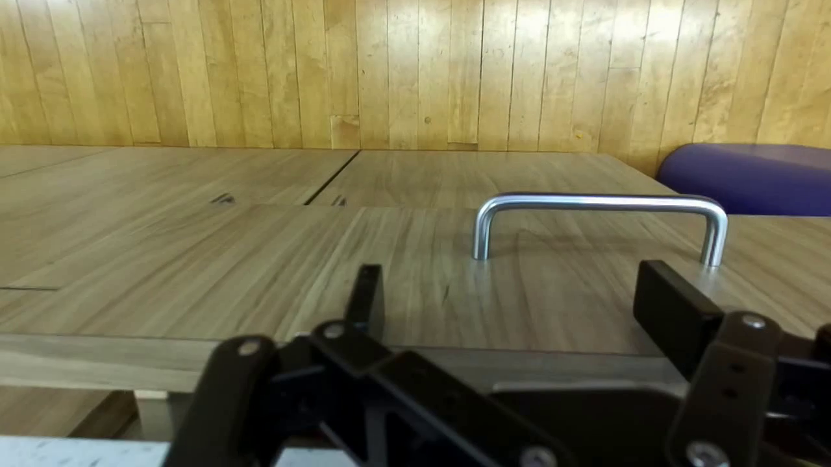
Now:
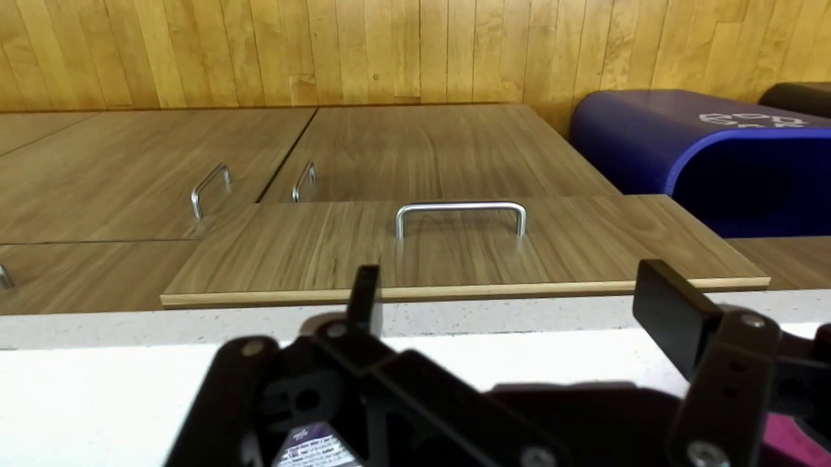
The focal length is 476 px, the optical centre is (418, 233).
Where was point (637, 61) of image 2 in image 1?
[739, 110]
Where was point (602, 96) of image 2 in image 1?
[697, 148]
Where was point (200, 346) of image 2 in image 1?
out of view
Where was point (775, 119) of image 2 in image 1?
out of view
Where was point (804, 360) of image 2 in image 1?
on the gripper
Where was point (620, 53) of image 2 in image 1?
[718, 100]
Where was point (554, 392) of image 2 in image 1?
on the gripper
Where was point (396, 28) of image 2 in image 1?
[455, 67]
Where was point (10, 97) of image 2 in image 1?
[36, 130]
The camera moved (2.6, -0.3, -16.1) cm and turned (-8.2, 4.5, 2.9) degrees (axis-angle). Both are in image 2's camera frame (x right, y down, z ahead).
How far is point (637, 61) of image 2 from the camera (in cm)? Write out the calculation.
Same point in image 1: (739, 110)
Lens distortion: small
Without the rotation = (739, 110) rotated by (8.2, -4.5, -2.9) degrees = (693, 27)
Parallax in x = 693 − 637 = 56 px
Pixels from centre = 693 − 418 = 275 px
Depth = (focal length × move right − pixels from centre × move ahead) / parallax = (476 × 2.6 − 275 × (-16.1)) / 56 = (1237.6 − (-4427.5)) / 56 = 5665.1 / 56 = 101.2 cm
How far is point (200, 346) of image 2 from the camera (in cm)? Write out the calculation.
Same point in image 1: out of view, so can't triangulate
Depth by eye ≈ 28.4 cm
